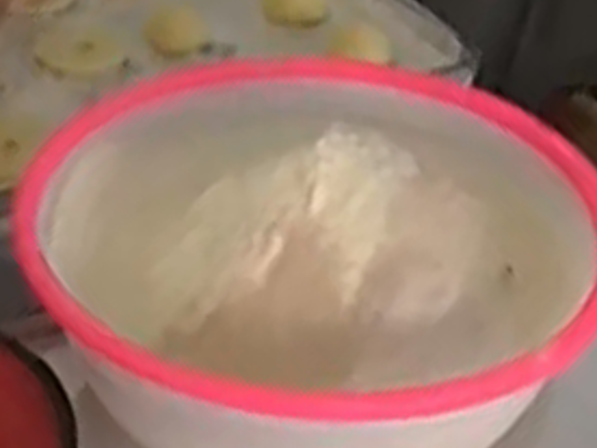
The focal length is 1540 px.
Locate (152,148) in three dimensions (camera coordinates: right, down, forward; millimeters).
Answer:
(-71, -37, 749)

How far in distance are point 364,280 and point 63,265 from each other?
0.14m

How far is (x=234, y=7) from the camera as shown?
102.4cm

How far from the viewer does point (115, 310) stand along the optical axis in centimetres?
67.9

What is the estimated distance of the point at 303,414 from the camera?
61.6 cm

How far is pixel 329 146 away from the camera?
0.69 m

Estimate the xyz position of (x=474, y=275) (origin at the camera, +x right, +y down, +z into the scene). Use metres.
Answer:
(0.075, 0.023, 0.686)

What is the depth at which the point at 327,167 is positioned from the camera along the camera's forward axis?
2.254ft

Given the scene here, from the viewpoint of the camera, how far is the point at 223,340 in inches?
26.19

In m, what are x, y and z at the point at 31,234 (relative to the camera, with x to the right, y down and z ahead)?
(-0.119, 0.005, 0.679)

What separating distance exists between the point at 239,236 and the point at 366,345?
2.87 inches

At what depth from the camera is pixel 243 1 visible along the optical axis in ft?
3.38

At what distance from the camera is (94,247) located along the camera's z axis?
701mm

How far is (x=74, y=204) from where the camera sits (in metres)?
0.71
